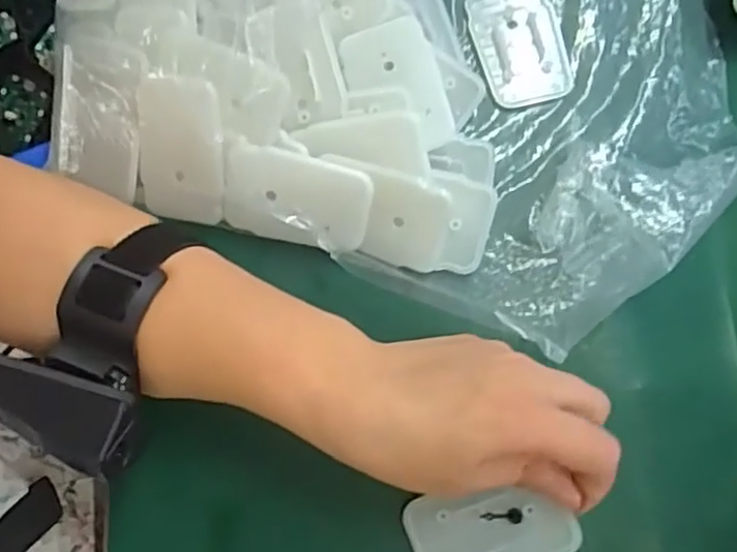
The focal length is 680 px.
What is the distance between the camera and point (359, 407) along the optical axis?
256 mm

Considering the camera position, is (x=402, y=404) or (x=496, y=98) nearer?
(x=402, y=404)

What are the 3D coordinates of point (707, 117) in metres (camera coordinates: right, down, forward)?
(0.171, -0.080, 0.356)

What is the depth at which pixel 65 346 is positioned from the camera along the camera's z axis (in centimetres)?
27.5

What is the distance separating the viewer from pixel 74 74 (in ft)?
1.088

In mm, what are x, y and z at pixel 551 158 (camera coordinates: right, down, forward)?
(91, -59, 349)

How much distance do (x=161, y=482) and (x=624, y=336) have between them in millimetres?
227

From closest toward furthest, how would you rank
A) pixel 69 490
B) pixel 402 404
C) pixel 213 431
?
pixel 402 404, pixel 213 431, pixel 69 490

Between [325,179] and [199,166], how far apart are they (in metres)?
0.062

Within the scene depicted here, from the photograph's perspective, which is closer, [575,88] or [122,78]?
[122,78]

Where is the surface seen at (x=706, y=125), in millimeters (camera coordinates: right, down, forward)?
(169, -75, 353)

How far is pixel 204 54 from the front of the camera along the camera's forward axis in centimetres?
31.4

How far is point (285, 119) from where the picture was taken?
1.067ft

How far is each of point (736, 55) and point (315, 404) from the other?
29.4cm

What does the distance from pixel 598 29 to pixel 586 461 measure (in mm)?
227

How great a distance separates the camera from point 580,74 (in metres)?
0.359

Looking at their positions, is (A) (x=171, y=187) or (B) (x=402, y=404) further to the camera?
(A) (x=171, y=187)

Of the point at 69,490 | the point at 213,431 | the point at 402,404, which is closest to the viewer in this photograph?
the point at 402,404

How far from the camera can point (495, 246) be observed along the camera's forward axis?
13.34 inches

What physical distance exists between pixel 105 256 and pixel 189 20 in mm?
126

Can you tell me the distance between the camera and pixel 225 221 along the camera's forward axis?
0.332m

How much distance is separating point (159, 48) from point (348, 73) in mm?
90

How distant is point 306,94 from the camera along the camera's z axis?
1.074 ft
